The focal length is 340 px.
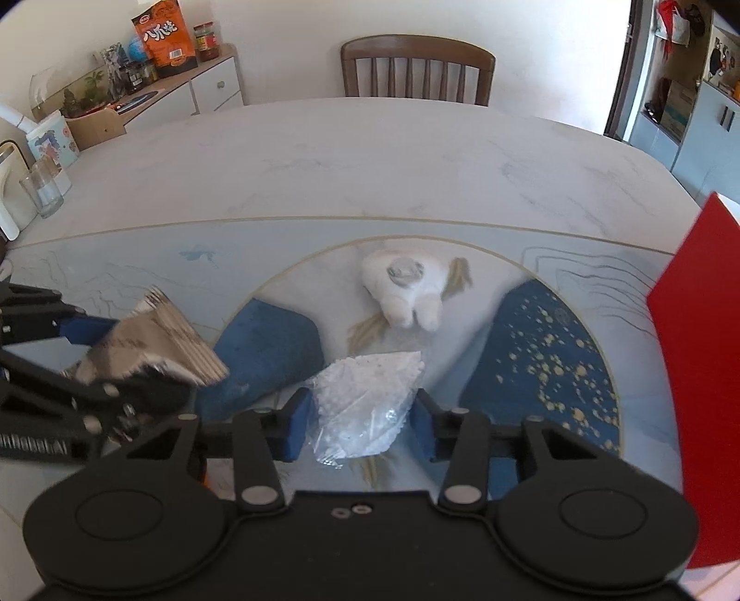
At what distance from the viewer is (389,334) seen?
0.613ft

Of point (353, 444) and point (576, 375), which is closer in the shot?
point (353, 444)

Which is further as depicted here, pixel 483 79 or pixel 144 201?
pixel 483 79

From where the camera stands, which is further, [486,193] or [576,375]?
[486,193]

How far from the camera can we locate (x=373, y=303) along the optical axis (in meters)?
0.199

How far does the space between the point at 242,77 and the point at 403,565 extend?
1.214m

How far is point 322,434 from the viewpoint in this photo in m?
0.124

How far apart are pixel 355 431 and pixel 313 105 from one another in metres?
0.429

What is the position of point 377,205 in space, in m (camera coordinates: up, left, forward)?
(0.086, -0.009, 0.254)

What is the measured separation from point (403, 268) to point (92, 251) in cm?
29.2

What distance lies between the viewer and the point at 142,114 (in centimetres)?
49.5

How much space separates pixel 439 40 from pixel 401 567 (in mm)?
1024

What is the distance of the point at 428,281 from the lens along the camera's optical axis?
18.1 cm

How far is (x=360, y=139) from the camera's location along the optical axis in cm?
32.3

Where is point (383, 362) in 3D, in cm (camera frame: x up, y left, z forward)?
(-1.7, -0.6, 12.8)

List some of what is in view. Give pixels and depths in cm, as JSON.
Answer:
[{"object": "white plush toy", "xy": [407, 288], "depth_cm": 17.8}]

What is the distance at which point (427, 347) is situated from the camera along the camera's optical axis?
18.1 centimetres

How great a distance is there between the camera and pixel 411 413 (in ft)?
0.400
